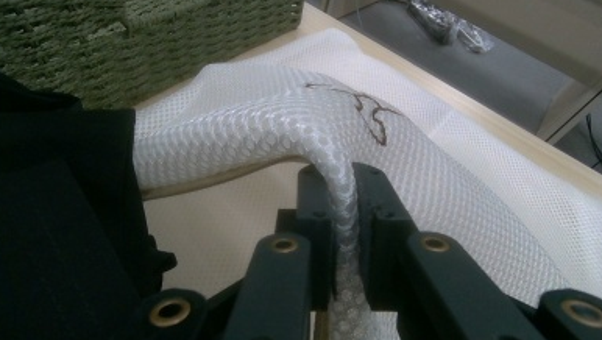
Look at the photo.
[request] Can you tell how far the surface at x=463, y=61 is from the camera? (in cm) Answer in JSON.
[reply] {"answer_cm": 181.1}
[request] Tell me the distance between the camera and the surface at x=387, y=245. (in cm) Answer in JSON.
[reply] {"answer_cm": 7.4}
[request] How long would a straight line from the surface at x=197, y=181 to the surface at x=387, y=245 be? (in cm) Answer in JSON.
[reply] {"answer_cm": 6.2}
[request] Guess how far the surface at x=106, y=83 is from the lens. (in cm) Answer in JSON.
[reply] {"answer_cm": 27.0}
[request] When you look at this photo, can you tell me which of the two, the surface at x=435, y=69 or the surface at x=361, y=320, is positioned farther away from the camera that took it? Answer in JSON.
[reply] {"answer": "surface at x=435, y=69"}
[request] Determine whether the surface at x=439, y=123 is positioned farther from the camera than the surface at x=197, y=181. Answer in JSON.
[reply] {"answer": true}
